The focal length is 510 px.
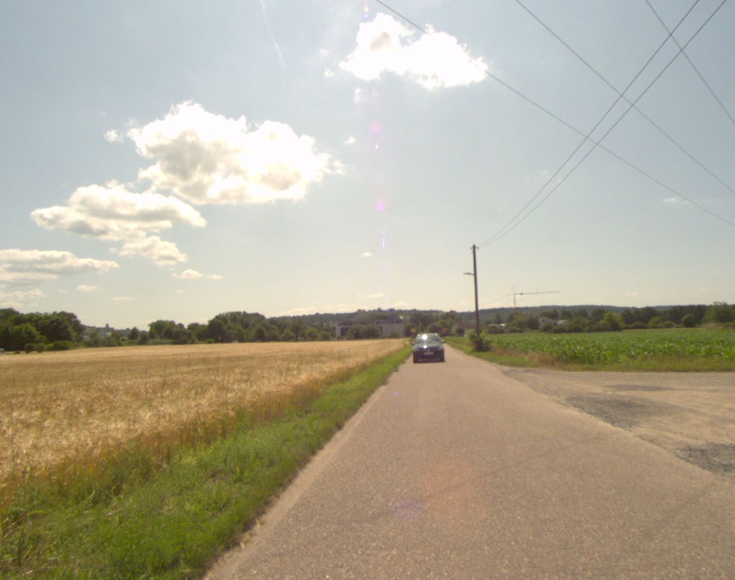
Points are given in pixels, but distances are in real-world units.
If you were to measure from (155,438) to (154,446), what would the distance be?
206 mm

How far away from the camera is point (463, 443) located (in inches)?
301

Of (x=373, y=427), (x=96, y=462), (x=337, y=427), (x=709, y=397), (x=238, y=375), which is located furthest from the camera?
(x=238, y=375)

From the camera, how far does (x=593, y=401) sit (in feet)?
39.4

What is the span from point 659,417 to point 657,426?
37.2 inches

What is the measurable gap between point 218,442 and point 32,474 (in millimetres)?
3059

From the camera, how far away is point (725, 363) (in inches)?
719

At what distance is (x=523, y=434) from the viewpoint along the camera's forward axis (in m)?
8.29

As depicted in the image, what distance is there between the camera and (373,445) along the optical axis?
767 cm

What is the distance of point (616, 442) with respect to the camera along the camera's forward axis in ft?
25.4

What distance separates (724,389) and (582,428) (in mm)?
7565

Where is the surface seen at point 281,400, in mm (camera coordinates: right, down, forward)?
(-1768, 2315, 10566)

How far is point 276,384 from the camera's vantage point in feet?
42.5

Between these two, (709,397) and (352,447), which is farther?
(709,397)

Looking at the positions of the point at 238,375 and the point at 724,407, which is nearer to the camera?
the point at 724,407

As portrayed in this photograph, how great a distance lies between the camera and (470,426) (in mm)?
9066

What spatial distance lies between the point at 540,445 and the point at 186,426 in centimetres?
525

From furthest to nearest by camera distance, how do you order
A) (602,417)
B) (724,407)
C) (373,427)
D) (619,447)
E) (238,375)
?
(238,375), (724,407), (602,417), (373,427), (619,447)

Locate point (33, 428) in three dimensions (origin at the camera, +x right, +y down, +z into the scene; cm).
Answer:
(-463, 195, 716)

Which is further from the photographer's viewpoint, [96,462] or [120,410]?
[120,410]

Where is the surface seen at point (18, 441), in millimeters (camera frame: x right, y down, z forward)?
(-4420, 1925, 6531)

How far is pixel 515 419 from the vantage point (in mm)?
9790

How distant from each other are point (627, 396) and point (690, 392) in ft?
6.90
